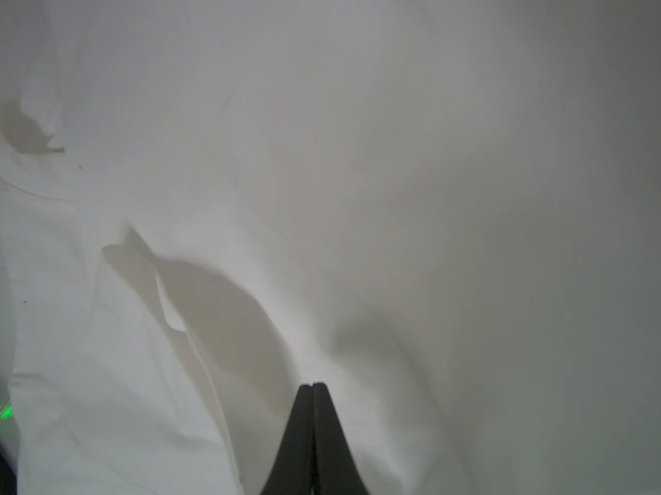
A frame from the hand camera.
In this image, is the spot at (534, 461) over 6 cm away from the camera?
Yes.

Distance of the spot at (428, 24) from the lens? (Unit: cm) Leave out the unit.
10.5

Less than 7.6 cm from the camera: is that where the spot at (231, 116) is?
No.

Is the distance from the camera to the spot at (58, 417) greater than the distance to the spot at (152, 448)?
Yes.

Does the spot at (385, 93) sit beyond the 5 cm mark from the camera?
Yes.

